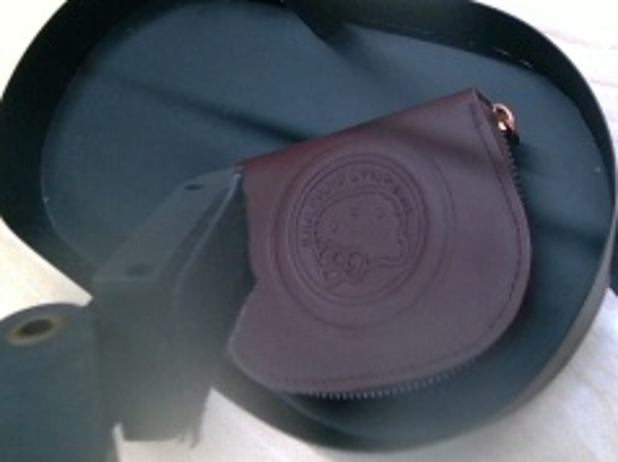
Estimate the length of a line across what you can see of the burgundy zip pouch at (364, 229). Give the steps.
Real size ~ 8.2 cm
Opposite edges: (335, 137), (414, 384)
Size in the image = sqrt((414 - 335)**2 + (384 - 137)**2) = 259 px
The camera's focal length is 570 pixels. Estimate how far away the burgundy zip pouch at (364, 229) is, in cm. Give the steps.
Distance from the camera = focal length * real size / size in the image = 570 * 8.2 / 259 = 18.0 cm
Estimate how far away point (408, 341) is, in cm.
16.0
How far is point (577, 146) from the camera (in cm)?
18.9
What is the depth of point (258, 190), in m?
0.197
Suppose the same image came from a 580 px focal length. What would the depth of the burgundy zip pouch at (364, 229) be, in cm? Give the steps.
Distance from the camera = focal length * real size / size in the image = 580 * 8.2 / 259 = 18.4 cm
